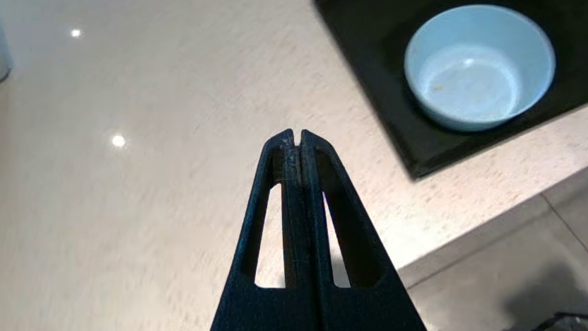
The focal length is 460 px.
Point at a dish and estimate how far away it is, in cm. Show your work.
Position in the image: (478, 53)
Edges: (449, 10), (510, 119)
Apparent span = sqrt((510 - 449)**2 + (119 - 10)**2) = 125 px
Actual span ~ 11.8 cm
Depth = focal length * actual span / apparent span = 460 * 11.8 / 125 = 43.4 cm
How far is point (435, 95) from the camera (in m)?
0.457
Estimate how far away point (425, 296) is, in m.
1.136
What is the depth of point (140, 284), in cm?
46.1
